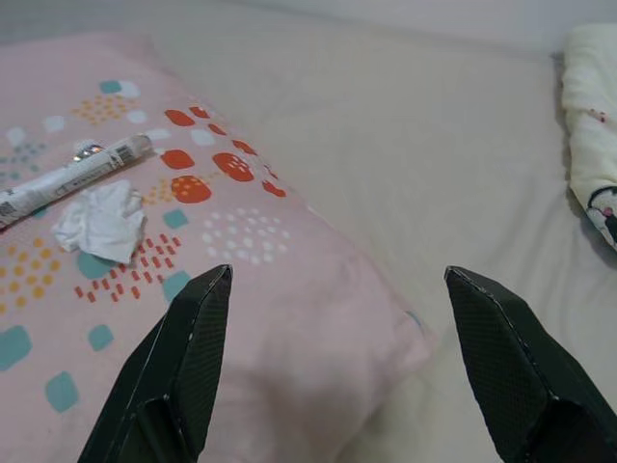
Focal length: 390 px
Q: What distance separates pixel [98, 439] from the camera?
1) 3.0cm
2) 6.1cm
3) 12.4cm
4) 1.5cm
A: 2)
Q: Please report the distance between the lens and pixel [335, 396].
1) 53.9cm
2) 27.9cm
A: 2)
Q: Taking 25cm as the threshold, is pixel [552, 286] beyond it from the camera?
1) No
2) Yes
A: 2)
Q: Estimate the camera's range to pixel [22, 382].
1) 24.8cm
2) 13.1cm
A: 1)
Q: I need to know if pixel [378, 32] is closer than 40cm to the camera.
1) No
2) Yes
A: 1)
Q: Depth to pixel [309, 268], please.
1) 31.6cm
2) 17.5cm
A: 1)
